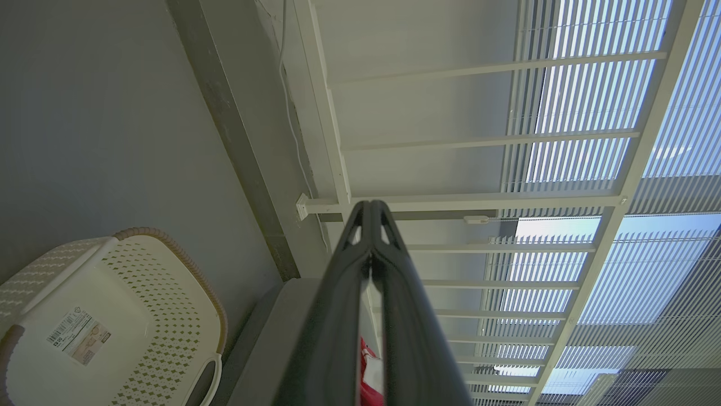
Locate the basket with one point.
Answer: (113, 316)
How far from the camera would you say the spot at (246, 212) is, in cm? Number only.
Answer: 78.4
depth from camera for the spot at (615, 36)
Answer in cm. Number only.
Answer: 68.9
